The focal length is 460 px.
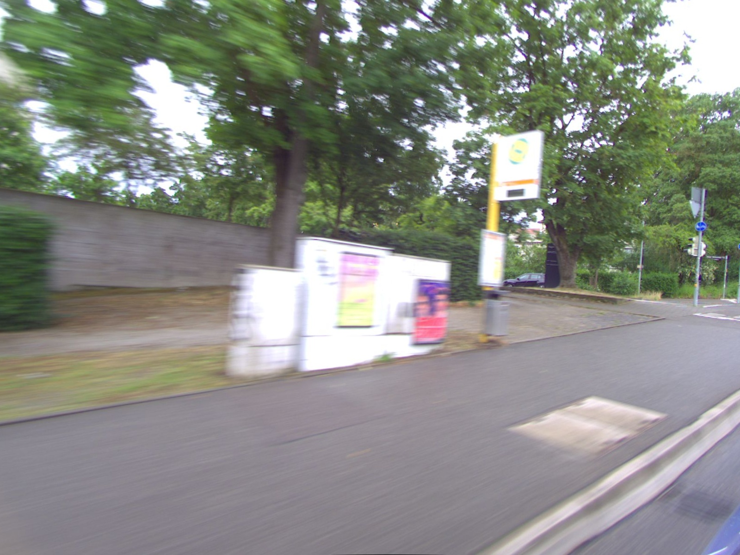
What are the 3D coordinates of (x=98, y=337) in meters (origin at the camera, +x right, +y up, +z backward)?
(-3.83, -0.82, -6.69)

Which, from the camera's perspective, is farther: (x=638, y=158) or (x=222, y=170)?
(x=222, y=170)

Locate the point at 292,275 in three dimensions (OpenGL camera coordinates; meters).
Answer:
(-0.86, 0.02, -5.19)

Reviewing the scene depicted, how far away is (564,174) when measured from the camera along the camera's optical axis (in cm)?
1766

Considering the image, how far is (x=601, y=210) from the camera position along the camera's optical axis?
18960mm

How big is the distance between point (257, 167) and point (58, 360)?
718 centimetres

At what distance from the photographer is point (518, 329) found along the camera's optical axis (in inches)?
362

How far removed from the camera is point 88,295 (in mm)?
9770

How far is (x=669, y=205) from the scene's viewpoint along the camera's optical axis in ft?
124

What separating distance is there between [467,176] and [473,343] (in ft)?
29.2

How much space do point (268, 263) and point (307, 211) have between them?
23.3m

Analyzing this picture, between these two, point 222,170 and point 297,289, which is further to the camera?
point 222,170

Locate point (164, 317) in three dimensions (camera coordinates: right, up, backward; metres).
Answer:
(-3.57, -0.68, -8.16)

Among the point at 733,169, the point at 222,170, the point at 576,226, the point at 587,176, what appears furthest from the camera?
the point at 733,169

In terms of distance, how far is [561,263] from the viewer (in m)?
20.0

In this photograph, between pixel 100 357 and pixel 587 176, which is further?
pixel 587 176

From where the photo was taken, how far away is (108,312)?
8348 mm

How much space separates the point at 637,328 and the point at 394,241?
5.87 metres

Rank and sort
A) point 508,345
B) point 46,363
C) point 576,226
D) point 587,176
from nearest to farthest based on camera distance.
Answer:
point 46,363, point 508,345, point 587,176, point 576,226

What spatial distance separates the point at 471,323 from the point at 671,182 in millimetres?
39383

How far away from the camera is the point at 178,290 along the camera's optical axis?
423 inches

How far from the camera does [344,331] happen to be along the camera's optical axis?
5.66 m

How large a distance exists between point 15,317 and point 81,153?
7707mm
